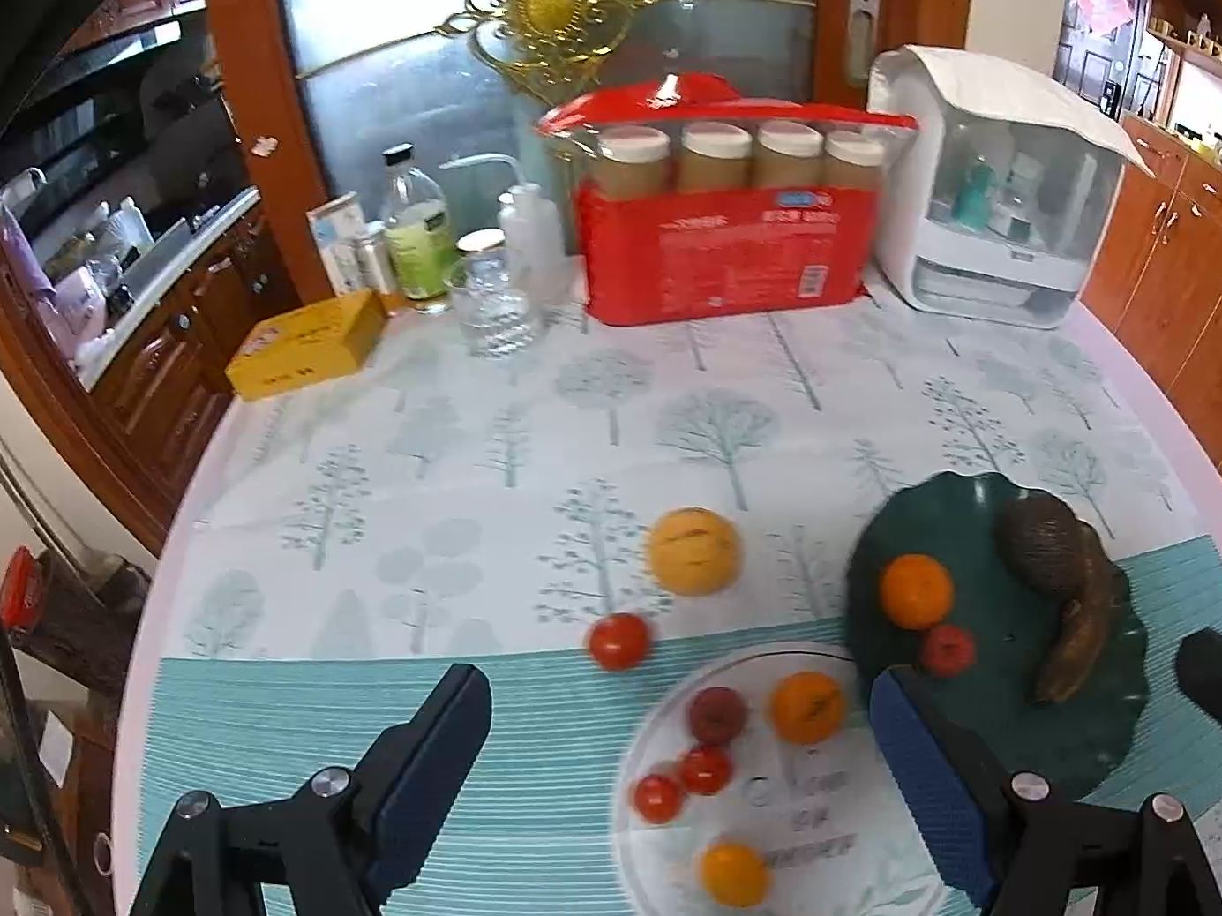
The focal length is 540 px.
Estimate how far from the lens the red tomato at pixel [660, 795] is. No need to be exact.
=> 25 cm
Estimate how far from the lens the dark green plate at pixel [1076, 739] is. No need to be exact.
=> 25 cm
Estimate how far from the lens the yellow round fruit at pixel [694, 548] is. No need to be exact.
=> 30 cm
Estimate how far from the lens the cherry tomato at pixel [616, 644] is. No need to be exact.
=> 29 cm
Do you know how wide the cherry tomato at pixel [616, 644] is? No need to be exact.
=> 4 cm
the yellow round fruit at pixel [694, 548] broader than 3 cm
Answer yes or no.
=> yes
